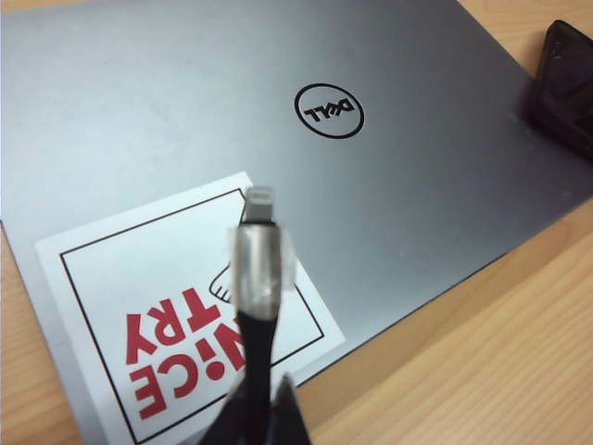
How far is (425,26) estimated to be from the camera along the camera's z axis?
0.970ft

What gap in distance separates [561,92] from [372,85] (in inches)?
5.50

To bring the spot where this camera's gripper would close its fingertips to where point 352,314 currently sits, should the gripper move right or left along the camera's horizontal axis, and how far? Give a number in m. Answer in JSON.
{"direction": "right", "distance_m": 0.030}

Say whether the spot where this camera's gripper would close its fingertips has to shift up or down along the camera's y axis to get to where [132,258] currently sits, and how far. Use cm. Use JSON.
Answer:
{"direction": "up", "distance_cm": 2.4}

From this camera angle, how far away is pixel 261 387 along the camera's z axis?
3.36 inches

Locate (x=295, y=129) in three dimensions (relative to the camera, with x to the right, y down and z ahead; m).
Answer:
(-0.005, -0.050, 0.221)

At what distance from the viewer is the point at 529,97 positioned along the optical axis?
11.09 inches

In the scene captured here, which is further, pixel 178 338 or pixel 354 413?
pixel 354 413

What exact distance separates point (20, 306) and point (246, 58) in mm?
164

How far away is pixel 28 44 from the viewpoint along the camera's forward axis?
206 mm

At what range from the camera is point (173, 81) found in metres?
0.217

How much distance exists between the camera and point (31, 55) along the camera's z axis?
203mm

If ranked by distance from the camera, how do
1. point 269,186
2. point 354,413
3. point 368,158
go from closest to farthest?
point 354,413
point 269,186
point 368,158

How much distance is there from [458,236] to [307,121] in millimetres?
98

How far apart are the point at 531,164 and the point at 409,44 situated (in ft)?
0.361

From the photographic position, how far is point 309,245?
189 mm

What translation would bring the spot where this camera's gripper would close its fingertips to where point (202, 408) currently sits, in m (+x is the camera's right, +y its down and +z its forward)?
(-0.026, 0.027, 0.053)

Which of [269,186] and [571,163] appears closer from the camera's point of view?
[269,186]

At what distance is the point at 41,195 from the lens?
17.1 cm

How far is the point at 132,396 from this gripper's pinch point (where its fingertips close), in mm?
73

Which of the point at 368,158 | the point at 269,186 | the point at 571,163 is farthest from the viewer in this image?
the point at 571,163

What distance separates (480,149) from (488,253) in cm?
6.9

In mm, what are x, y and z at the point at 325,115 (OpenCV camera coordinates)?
(12, -59, 231)

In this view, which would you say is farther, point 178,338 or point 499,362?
point 499,362

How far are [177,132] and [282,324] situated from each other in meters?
0.104

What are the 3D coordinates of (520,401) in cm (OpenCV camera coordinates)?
(10.1, 8.4, 19.8)

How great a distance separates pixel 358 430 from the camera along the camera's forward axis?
6.89 inches
